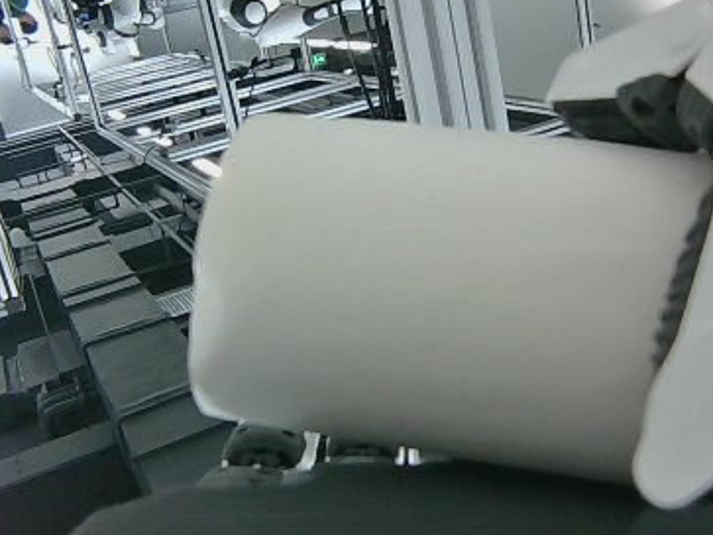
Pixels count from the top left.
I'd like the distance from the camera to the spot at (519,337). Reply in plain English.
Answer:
Measured from the camera, the spot at (519,337) is 4.5 inches away.
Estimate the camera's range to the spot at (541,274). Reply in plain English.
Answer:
Seen from the camera, the spot at (541,274) lies at a depth of 4.5 inches.
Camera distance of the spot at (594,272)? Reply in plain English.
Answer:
In camera coordinates, the spot at (594,272) has a depth of 4.5 inches.
